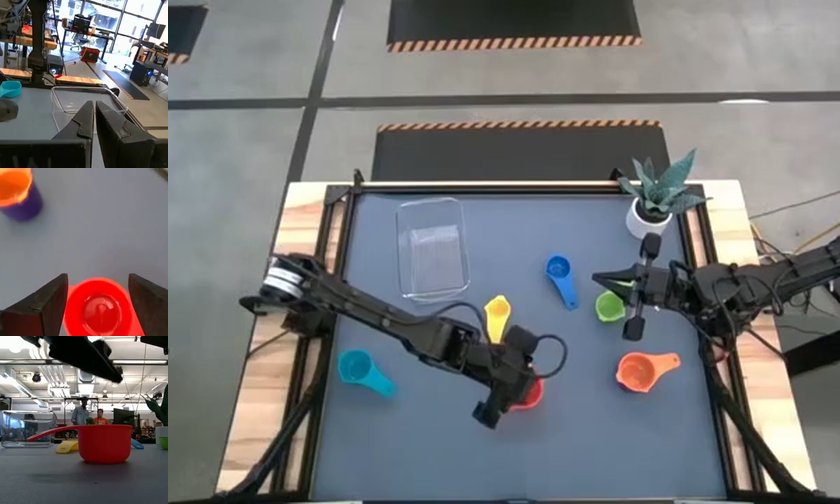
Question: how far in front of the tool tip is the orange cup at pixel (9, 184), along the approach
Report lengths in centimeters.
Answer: 19.6 cm

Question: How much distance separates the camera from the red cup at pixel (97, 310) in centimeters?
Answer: 19.6 cm

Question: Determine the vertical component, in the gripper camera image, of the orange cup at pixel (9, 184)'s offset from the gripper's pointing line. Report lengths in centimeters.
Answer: up: 7.9 cm

